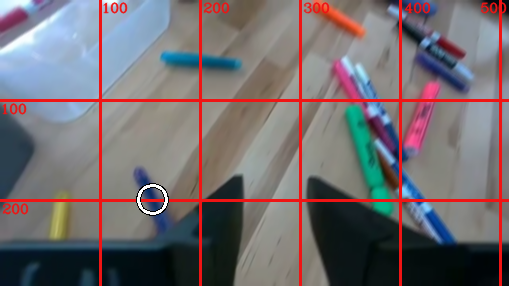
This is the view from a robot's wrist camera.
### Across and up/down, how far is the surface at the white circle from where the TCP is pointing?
left 3.9 in, down 2.4 in

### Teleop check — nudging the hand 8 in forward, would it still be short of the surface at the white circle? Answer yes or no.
no

